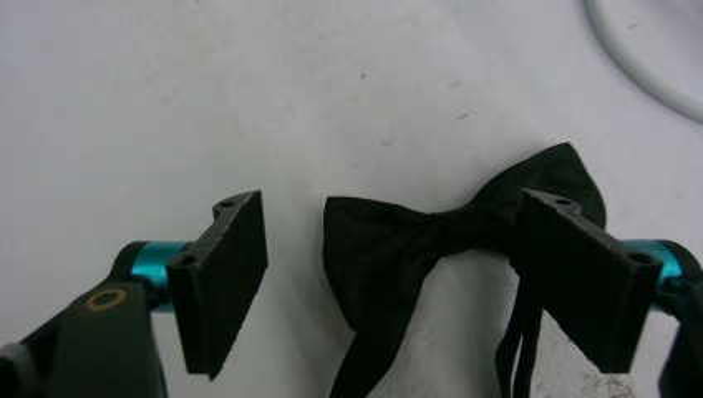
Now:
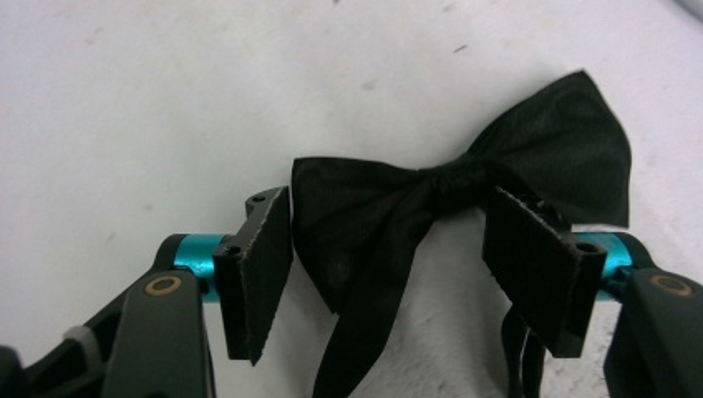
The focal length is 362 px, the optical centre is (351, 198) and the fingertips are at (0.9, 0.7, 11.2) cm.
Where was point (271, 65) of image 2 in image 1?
[308, 124]
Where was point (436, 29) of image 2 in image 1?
[443, 100]
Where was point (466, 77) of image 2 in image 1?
[467, 139]
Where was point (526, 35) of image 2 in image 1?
[516, 108]
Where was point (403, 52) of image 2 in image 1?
[416, 117]
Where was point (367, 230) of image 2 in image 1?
[384, 260]
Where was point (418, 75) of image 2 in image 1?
[428, 137]
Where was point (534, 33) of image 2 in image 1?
[523, 107]
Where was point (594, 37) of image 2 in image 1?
[572, 111]
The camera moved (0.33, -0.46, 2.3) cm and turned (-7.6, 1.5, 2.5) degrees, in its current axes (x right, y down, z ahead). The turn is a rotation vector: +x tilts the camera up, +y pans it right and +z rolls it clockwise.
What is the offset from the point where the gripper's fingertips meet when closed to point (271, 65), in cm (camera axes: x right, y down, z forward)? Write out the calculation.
Same point in image 1: (308, 124)
Lens distortion: small
Corrected for the turn = (308, 124) rotated by (7.6, -1.5, -2.5) degrees = (292, 74)
Disparity in x = 292 − 271 = 21 px
Pixels from centre = 292 − 351 = -59 px
Depth = (focal length × move right − pixels from centre × move ahead) ÷ disparity = (362 × 0.33 − (-59) × 2.3) ÷ 21 = (119.46 − (-135.7)) ÷ 21 = 255.16 ÷ 21 = 12.2 cm
Right of the camera = (x − centre x) × depth ÷ focal length = (271 − 351) × 12.2 ÷ 362 = -2.7 cm
Down from the camera = (y − centre y) × depth ÷ focal length = (65 − 198) × 12.2 ÷ 362 = -4.5 cm
Offset = (right, down, depth) − fingertips = (-2.7, -4.5, 12.2) − (0.9, 0.7, 11.2) = (-3.6, -5.2, 1.0) cm
Between the fingers? no
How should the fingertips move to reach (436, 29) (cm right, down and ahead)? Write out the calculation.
Same point in image 1: (443, 100)
Lens distortion: small, but there's too little parallax to triangulate reliably
Estimated depth ≈ 12.0 cm
Right of the camera = (x − centre x) × depth ÷ focal length = (436 − 351) × 12.0 ÷ 362 = 2.8 cm
Down from the camera = (y − centre y) × depth ÷ focal length = (29 − 198) × 12.0 ÷ 362 = -5.6 cm
Offset = (right, down, depth) − fingertips = (2.8, -5.6, 12.0) − (0.9, 0.7, 11.2) = (1.9, -6.3, 0.8) cm
Between the fingers? no
